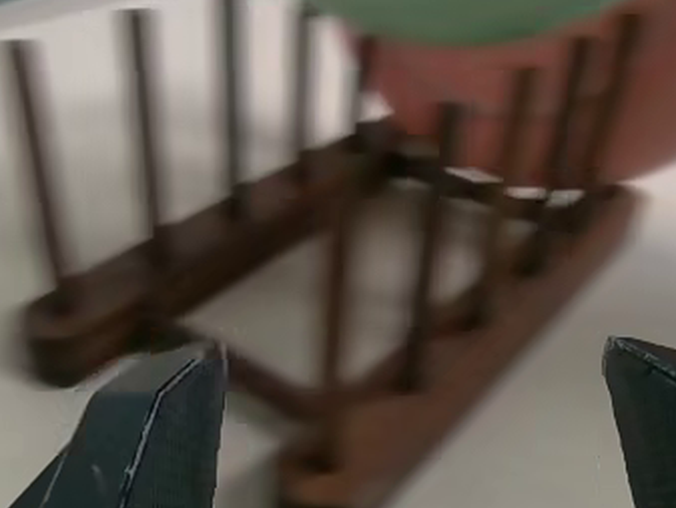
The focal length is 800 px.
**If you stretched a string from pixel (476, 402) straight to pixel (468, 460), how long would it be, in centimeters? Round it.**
2 centimeters

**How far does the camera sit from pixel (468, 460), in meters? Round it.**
0.21 meters

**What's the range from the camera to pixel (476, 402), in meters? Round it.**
0.23 meters

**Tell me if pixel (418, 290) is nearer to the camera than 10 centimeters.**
No

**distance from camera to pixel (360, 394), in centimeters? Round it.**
21 centimeters

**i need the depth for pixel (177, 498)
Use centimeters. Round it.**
8 centimeters

